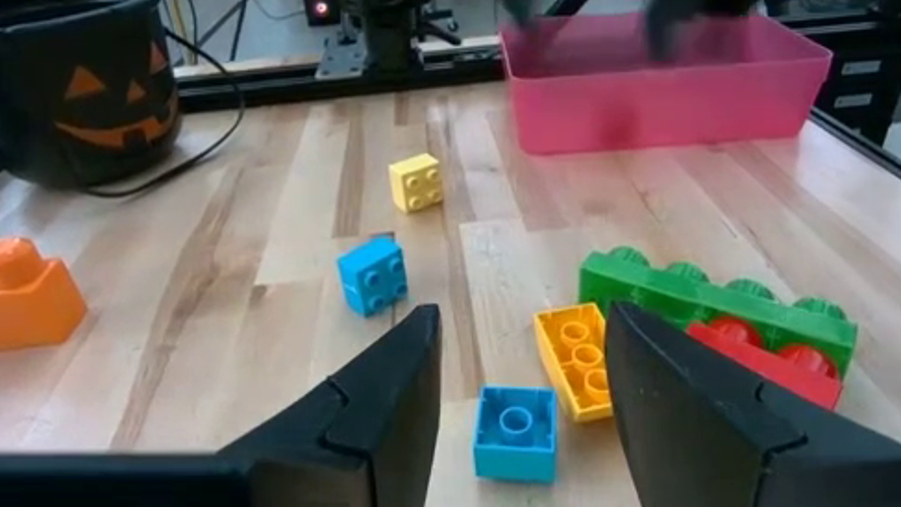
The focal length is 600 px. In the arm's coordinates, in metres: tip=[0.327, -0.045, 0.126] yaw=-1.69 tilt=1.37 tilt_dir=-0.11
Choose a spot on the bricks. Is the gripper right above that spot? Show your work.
Bricks: pixel (513, 435)
Spot straight below the gripper: below the picture
Error right in the picture ≈ -0.002 m
Error up in the picture ≈ 0.071 m
Picture right, in the arm's axes = (cos(yaw), sin(yaw)) = (cos(-1.69), sin(-1.69)) = (-0.119, -0.993)
Picture up, in the arm's axes = (-sin(yaw), cos(yaw)) = (0.993, -0.119)
Move = error right · picture right + error up · picture up = -0.002 · (-0.119, -0.993) + 0.071 · (0.993, -0.119) = (0.071, -0.006) m
Goal = tip + move = (0.327, -0.045) + (0.071, -0.006) = (0.398, -0.051) m
Length of the move = √(0.071² + (-0.006)²) = 0.071 m
Lined up (within 0.02 m)? 0.071 ≥ 0.02, so no
